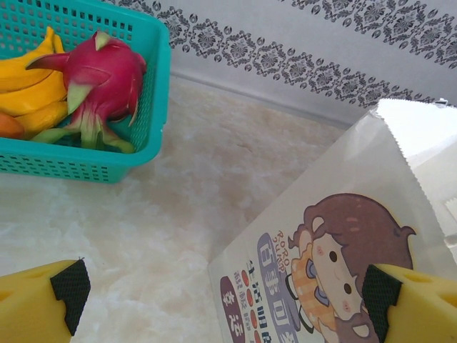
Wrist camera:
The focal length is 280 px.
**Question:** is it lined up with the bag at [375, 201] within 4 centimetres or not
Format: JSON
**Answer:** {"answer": false}

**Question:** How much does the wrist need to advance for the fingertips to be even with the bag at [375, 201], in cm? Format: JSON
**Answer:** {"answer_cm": 3.9}

